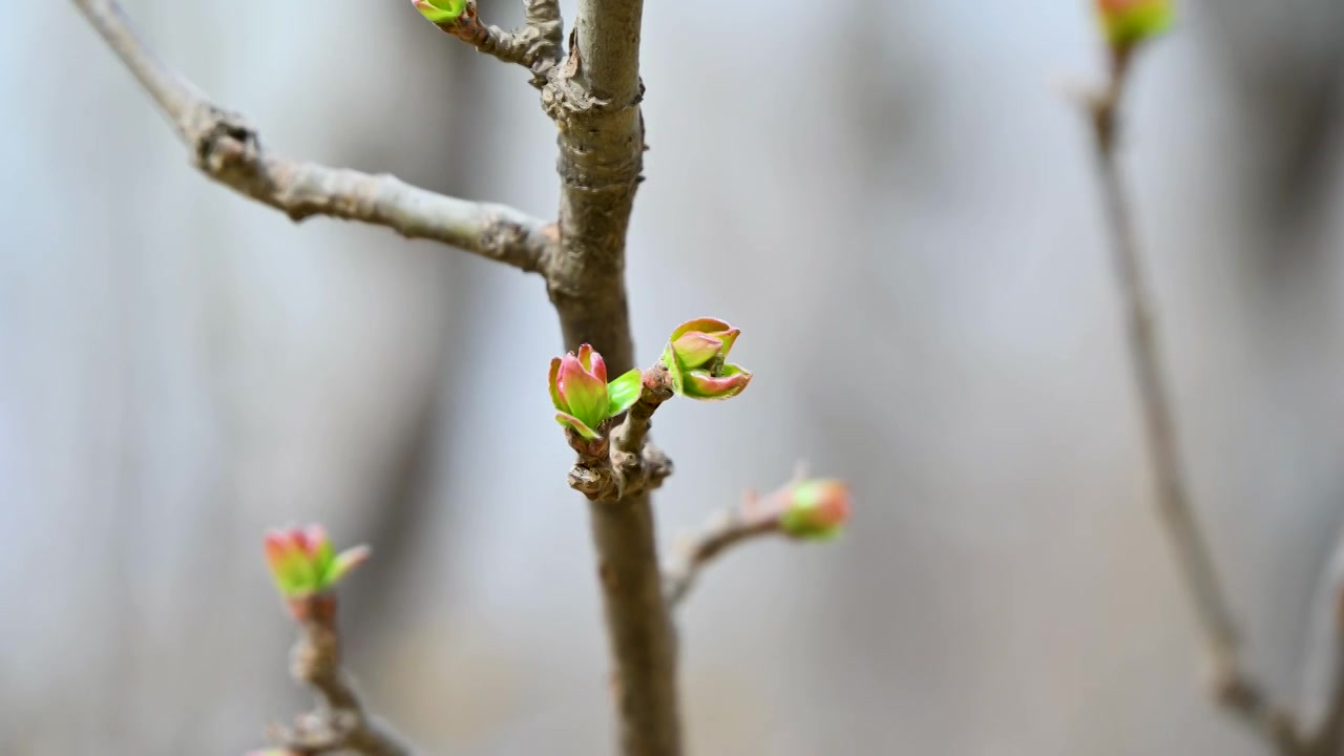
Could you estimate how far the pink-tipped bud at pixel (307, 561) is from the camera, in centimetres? 18.5
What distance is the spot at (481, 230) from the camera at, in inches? 6.4
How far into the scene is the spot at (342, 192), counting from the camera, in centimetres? 17.0
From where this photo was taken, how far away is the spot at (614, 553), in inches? 7.1
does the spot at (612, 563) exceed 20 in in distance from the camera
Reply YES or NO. NO
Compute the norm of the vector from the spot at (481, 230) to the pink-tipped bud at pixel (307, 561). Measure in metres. 0.054
